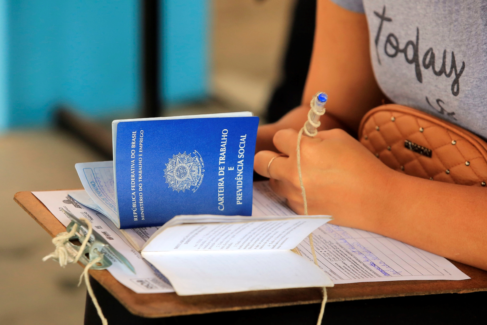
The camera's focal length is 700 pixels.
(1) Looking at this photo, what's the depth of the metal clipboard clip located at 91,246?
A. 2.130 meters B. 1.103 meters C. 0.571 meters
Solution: C
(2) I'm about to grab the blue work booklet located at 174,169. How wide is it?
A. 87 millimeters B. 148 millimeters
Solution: A
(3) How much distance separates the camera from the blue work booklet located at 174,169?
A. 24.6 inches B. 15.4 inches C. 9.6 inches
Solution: A
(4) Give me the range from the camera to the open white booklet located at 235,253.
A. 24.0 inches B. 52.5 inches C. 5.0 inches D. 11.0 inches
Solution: A
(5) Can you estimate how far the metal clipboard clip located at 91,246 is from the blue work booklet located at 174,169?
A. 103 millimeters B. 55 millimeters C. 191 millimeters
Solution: A
